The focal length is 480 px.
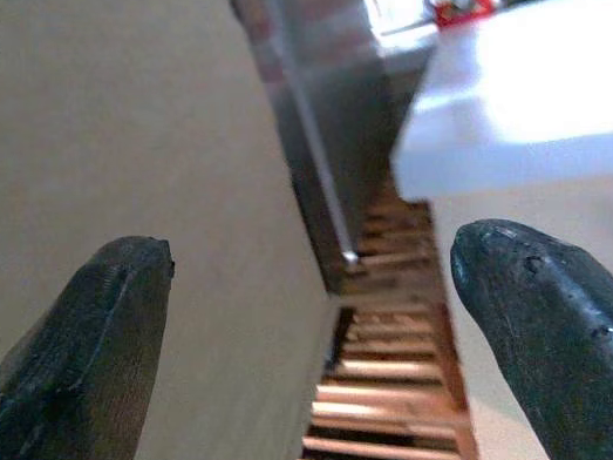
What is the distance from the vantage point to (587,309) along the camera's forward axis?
68 mm

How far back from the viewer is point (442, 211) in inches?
14.50

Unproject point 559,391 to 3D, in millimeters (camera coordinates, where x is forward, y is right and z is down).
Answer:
(74, 38, 24)

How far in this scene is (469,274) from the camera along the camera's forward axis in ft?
0.317

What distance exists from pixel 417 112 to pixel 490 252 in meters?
0.406

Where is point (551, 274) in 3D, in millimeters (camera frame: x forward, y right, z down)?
(74, 37, 7)

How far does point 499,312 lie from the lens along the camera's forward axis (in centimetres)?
8.7

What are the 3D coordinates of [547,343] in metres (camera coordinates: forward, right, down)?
(0.076, 0.037, 0.017)

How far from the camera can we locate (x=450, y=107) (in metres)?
0.459

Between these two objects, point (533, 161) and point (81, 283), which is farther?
point (533, 161)

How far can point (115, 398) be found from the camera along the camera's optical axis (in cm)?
7.0

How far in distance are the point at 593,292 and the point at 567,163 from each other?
0.289 m

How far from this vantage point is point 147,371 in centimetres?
8.5

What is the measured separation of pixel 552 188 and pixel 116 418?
333mm

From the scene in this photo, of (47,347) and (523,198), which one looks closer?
(47,347)

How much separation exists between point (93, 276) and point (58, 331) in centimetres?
1.3

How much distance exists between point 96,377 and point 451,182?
0.325 meters

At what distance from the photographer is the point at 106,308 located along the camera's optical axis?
6.8 cm

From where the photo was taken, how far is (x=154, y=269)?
0.291 feet
